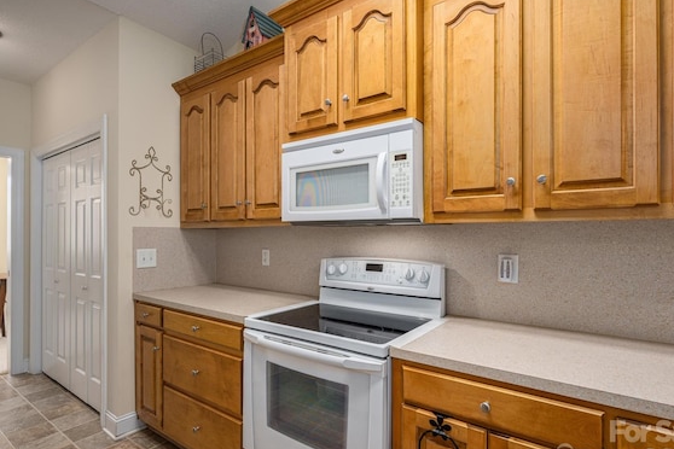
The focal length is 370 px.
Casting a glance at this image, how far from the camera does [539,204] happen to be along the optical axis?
1.25m

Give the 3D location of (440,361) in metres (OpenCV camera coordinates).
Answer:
(0.33, 0.43, 1.14)

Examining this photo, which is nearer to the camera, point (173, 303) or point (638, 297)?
point (638, 297)

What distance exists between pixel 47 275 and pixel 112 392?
1593mm

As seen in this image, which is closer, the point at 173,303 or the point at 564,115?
the point at 564,115

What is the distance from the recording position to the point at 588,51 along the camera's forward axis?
117cm

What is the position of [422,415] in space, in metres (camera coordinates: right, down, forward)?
(0.28, 0.63, 1.17)

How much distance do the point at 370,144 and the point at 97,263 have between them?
217 centimetres

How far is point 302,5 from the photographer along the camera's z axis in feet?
5.92

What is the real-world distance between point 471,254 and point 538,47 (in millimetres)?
853

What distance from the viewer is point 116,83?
2392 mm

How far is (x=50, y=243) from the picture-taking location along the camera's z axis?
10.7ft

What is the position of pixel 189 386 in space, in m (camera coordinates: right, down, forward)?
(-0.79, 0.87, 1.97)

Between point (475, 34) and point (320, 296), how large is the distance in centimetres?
141

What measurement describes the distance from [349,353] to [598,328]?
96cm

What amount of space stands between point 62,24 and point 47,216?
164 cm

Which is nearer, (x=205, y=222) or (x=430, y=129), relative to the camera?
(x=430, y=129)

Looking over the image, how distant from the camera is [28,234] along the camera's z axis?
336 centimetres

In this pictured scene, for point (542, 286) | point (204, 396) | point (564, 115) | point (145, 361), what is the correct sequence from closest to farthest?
point (564, 115) → point (542, 286) → point (204, 396) → point (145, 361)

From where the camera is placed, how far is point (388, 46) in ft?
5.08

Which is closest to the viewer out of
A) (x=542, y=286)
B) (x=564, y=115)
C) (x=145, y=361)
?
(x=564, y=115)

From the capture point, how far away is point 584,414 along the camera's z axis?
916mm

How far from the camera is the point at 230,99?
231 centimetres
